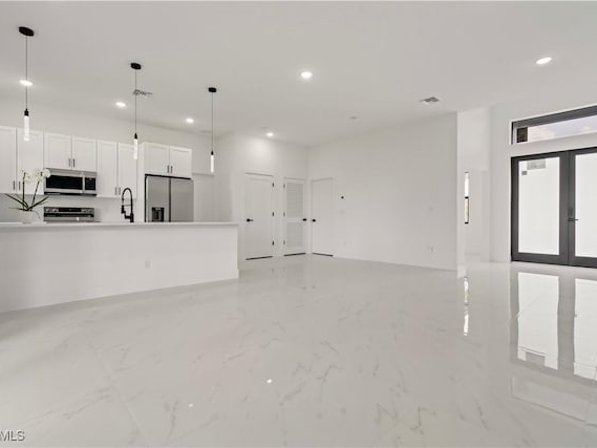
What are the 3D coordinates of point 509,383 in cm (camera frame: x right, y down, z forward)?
(125, 95, 193)

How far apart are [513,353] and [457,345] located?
0.36 m

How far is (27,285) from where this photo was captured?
3.28 metres

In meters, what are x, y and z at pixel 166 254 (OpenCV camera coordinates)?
(-1.83, 0.42, 4.31)

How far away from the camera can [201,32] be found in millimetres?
3206

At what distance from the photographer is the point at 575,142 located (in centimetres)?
629

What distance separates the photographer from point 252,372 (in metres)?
1.99

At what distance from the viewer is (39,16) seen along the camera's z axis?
9.49 feet

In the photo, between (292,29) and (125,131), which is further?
(125,131)

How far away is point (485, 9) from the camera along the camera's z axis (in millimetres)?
2959

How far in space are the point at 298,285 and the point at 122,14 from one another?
3665 millimetres

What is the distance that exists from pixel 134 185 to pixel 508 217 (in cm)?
785

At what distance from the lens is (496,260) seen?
7308 millimetres

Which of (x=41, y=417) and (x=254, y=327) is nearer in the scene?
(x=41, y=417)

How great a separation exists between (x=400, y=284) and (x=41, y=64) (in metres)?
5.54

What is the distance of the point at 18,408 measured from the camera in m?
1.58

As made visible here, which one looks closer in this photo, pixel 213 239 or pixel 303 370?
pixel 303 370

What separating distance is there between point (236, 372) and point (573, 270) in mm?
6819

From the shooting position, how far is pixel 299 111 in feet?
18.7

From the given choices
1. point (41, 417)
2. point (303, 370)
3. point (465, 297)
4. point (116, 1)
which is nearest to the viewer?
point (41, 417)

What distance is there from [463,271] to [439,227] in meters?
0.89

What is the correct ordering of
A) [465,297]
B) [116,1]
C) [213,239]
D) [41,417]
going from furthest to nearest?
[213,239] → [465,297] → [116,1] → [41,417]

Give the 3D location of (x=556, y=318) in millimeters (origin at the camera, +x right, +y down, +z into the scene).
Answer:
(2520, 925, 3198)
